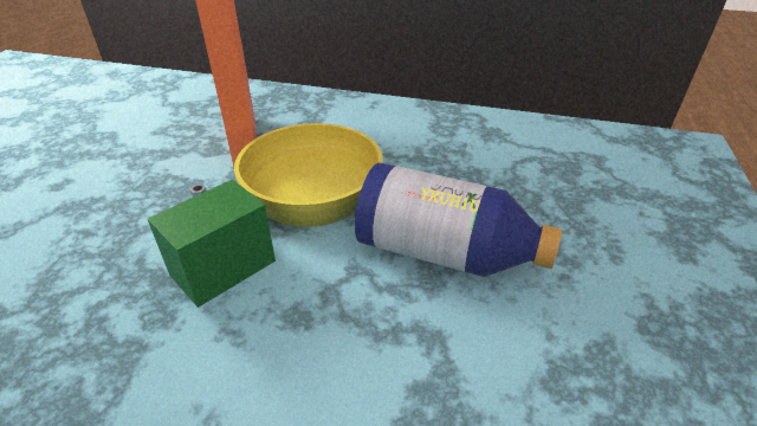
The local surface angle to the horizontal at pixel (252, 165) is 71 deg.
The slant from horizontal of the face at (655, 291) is 0 deg.
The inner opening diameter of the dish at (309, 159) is 125 millimetres.
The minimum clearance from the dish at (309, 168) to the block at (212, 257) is 15 millimetres.
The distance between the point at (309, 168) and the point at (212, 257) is 161 millimetres.
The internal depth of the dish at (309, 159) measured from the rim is 25 millimetres.
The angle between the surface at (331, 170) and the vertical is 90 deg.
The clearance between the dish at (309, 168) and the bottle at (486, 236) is 10 millimetres.
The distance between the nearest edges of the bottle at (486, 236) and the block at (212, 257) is 64 millimetres.
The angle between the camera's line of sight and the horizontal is 39 deg.
